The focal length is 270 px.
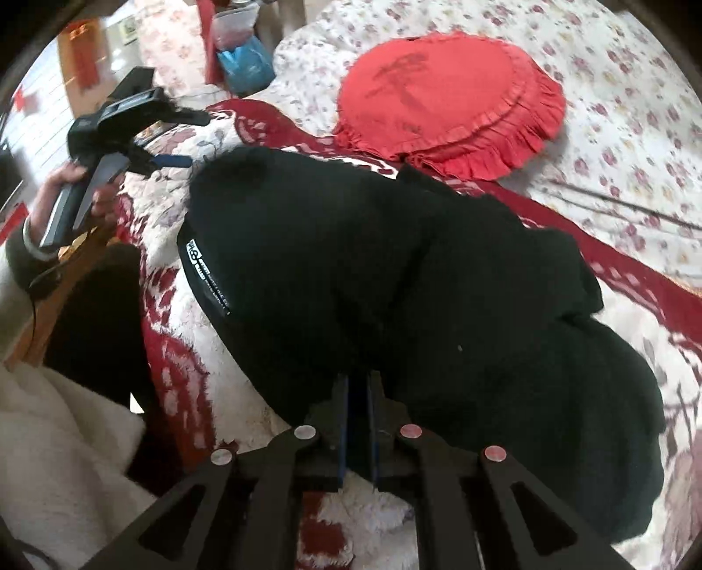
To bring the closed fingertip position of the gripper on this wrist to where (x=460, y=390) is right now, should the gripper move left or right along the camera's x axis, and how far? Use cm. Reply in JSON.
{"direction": "right", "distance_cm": 5.0}

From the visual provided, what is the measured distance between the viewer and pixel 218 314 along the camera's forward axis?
0.194m

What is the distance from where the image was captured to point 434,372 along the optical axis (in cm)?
12.3

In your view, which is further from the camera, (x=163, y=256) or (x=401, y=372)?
(x=163, y=256)

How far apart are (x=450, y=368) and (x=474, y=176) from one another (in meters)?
0.314

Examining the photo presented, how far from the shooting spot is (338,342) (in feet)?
0.465

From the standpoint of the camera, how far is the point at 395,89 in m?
0.316

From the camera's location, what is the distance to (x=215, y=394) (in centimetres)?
17.0

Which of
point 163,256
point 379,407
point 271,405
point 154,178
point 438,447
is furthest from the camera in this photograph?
point 154,178

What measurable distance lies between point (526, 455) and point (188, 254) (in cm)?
33.1

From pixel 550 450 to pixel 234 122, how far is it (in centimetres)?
77.0

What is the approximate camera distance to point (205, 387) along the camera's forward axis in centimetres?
17.6

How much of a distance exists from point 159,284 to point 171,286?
0.111 ft

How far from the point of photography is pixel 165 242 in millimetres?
296

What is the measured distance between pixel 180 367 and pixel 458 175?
0.399m

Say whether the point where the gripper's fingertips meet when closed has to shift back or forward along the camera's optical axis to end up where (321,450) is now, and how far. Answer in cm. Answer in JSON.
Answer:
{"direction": "back", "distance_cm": 5.6}

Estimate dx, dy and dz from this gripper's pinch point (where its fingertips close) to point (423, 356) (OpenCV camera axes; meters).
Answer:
(0.033, -0.014, -0.002)

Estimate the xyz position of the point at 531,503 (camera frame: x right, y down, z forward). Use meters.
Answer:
(0.045, 0.049, 0.044)

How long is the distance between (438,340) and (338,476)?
0.085 m

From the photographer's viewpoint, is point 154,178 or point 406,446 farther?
point 154,178

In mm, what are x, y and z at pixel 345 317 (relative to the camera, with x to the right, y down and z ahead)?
(-4, 3, 144)

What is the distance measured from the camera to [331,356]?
14.2 centimetres

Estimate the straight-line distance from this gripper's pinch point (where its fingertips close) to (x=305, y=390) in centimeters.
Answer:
3.4

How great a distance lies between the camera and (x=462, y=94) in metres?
0.264

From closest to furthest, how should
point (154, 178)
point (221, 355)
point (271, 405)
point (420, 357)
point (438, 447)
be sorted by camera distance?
point (438, 447) → point (420, 357) → point (271, 405) → point (221, 355) → point (154, 178)

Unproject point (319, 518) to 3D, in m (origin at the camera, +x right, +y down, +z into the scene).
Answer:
(-0.018, 0.113, 0.114)

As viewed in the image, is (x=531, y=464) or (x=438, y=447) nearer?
(x=438, y=447)
